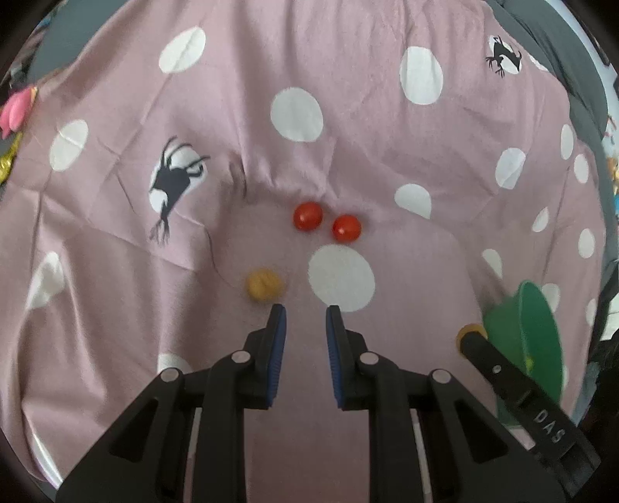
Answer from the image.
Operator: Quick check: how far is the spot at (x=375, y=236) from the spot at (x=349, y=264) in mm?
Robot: About 50mm
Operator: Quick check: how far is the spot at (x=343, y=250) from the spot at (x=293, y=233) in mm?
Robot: About 53mm
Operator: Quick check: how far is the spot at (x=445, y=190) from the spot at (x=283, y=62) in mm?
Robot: About 274mm
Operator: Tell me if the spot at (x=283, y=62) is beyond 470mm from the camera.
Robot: No
